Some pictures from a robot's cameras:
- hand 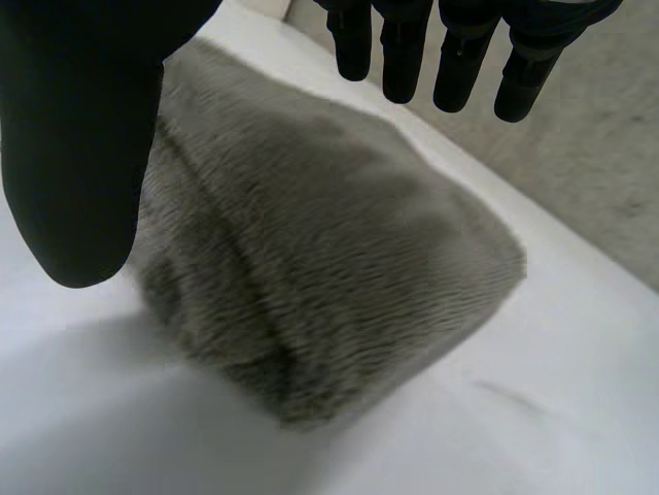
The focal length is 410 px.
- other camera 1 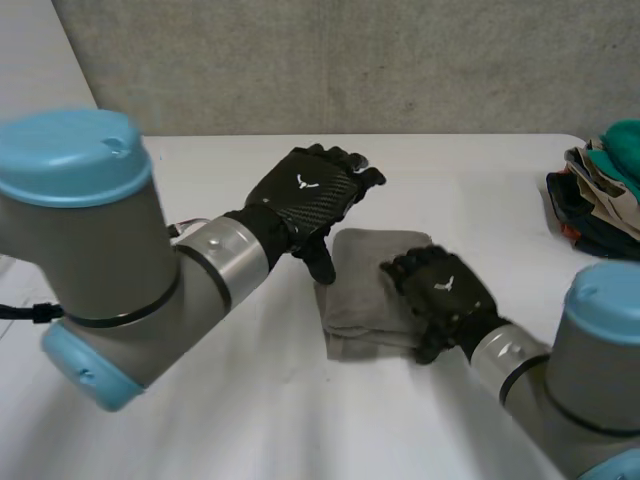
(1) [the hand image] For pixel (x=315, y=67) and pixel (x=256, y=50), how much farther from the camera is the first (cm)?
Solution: Approximately 10.7cm.
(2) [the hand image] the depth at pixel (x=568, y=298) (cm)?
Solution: I'd say 36.2cm.
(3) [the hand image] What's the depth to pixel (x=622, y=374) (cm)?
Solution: Somewhere near 29.2cm.
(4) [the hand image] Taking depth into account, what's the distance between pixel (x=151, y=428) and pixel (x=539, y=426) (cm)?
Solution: Close to 18.3cm.
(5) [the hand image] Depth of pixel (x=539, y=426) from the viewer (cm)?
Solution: 20.1cm, roughly.
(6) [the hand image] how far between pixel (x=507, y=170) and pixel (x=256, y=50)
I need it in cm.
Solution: approx 43.4cm
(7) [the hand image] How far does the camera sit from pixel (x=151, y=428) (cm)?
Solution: Estimated at 11.5cm.
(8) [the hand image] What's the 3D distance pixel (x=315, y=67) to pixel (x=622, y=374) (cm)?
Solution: Roughly 57.0cm.
